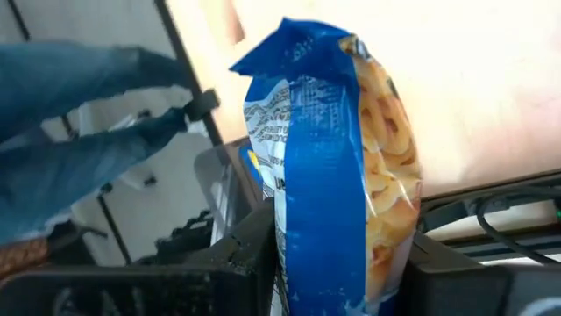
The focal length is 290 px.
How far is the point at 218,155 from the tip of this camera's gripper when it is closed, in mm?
256

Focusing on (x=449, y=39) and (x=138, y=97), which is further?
(x=138, y=97)

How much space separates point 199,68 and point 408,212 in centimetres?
39.0

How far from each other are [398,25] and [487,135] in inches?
5.59

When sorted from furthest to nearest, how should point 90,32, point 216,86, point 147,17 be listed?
1. point 90,32
2. point 147,17
3. point 216,86

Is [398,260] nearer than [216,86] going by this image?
Yes

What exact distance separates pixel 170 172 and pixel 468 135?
1.486m

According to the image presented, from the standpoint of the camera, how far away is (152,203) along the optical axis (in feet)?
5.469

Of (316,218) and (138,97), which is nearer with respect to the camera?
(316,218)

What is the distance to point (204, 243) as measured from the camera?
46.3cm

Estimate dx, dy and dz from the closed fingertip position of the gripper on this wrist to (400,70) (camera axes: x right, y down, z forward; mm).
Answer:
(114, -112, 187)

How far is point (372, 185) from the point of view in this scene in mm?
60

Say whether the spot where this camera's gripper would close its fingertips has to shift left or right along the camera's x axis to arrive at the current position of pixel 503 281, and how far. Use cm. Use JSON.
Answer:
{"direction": "right", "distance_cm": 1.9}

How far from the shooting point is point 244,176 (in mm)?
362

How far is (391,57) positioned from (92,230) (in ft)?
7.323

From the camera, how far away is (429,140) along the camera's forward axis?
30.1 centimetres

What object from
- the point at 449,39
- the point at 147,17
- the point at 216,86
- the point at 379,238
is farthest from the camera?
the point at 147,17

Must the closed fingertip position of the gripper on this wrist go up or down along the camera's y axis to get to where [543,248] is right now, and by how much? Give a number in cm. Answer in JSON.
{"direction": "down", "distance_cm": 6.7}

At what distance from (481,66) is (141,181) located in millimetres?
1700

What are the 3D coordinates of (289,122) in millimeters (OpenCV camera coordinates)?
(2, -9, 66)

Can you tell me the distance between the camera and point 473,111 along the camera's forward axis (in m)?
0.278

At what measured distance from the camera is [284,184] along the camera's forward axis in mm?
64

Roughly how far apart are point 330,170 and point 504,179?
12.10 inches

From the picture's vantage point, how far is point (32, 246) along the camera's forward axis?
1.631 meters

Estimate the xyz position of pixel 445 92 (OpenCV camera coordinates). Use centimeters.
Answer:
(16.6, -6.8, 28.4)

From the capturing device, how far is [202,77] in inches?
15.68

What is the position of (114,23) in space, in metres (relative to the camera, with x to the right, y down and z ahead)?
(-0.890, -0.726, 1.495)
